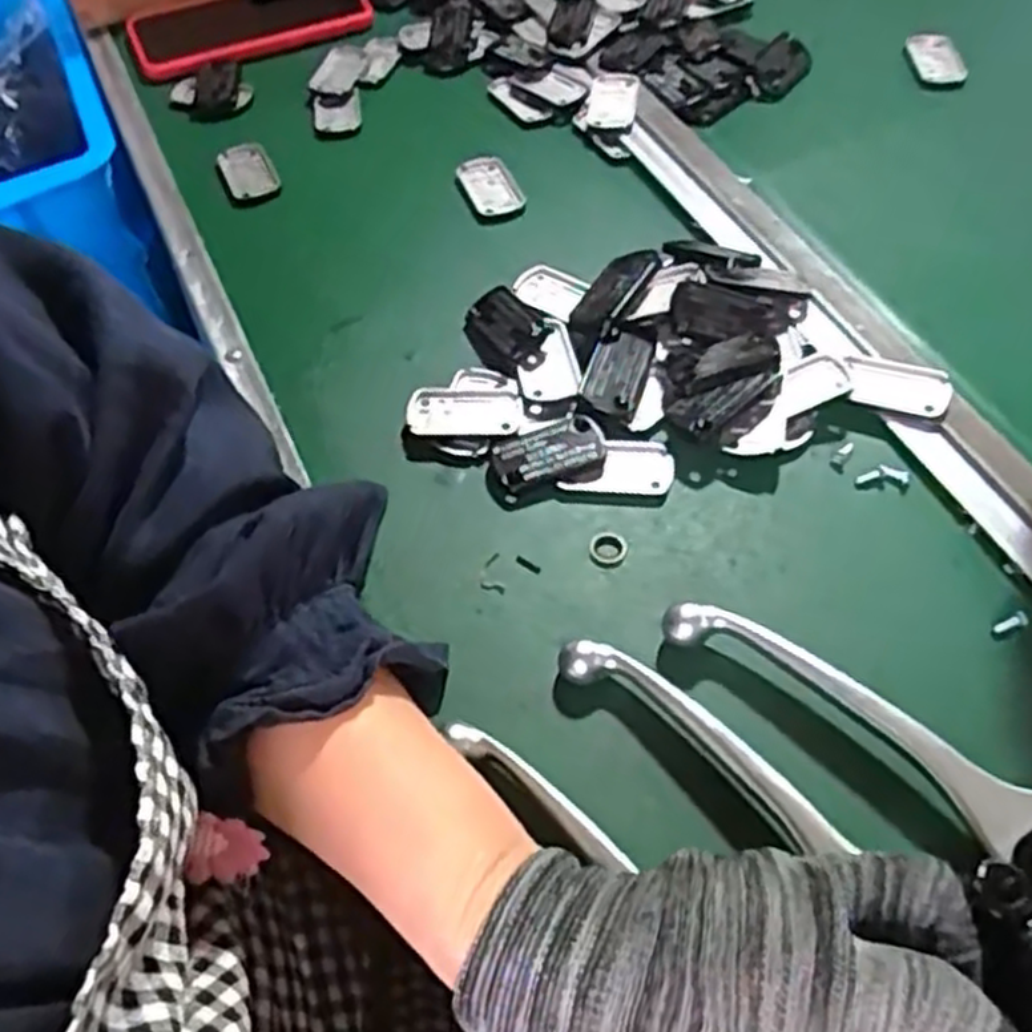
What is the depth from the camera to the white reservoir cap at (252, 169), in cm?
57.6
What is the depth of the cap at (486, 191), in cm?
56.1
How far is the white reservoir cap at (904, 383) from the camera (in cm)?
44.7
